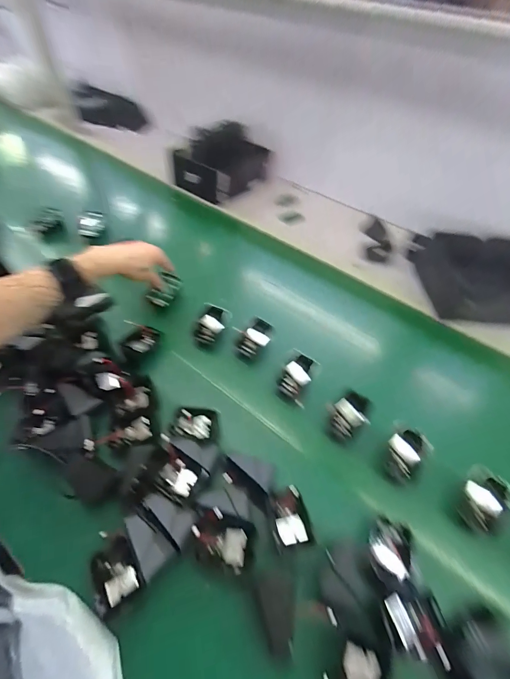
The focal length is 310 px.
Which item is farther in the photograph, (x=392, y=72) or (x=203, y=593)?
(x=392, y=72)

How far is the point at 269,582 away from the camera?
1.097 ft

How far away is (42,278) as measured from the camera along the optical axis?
393 mm

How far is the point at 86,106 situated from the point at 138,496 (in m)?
1.519

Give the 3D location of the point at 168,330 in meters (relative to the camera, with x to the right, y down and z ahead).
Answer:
(-0.150, -0.016, 0.535)

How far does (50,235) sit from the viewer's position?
719 millimetres

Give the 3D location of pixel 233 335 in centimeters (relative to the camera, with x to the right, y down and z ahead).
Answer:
(-3.8, -0.7, 53.8)

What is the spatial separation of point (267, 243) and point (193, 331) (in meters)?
0.320

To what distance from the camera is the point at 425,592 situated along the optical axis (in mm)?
320

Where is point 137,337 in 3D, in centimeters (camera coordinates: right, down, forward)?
(-19.3, -0.3, 50.7)

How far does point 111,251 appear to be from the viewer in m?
0.456

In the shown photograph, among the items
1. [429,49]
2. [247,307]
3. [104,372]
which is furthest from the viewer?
[429,49]

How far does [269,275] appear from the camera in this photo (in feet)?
2.477

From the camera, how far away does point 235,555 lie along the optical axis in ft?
1.094

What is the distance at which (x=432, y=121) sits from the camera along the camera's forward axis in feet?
4.379

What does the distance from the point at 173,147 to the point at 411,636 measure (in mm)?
1052

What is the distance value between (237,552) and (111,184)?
1097mm

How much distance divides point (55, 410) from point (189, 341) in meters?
0.215

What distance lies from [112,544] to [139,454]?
96 mm

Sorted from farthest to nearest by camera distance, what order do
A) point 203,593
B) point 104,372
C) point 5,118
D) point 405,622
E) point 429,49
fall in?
point 5,118, point 429,49, point 104,372, point 203,593, point 405,622

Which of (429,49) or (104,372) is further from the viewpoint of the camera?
(429,49)

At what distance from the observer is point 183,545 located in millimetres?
326
